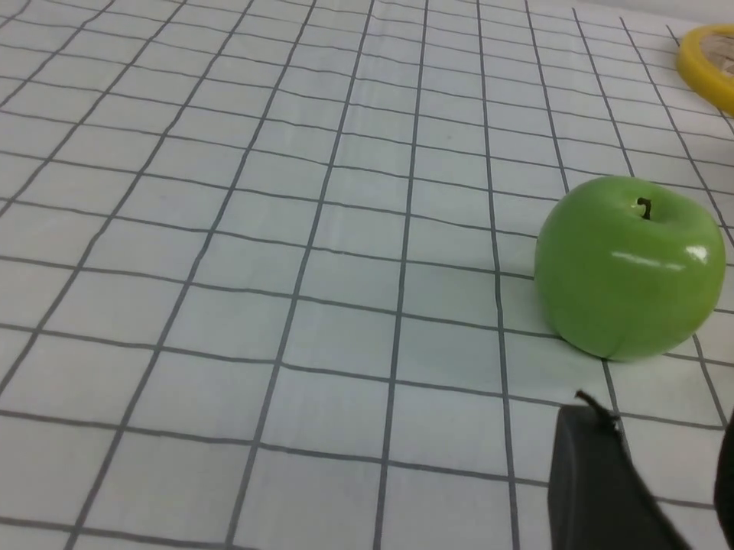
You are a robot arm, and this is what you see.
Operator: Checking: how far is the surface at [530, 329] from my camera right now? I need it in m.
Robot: 0.312 meters
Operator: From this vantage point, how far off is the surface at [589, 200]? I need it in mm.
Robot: 277 millimeters
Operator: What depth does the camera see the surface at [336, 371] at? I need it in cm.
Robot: 27.9 centimeters
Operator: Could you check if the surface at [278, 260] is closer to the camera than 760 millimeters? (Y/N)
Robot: Y
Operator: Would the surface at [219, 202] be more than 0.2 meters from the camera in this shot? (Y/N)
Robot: Y
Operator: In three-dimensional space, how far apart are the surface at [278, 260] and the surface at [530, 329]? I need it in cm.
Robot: 12.1 centimeters
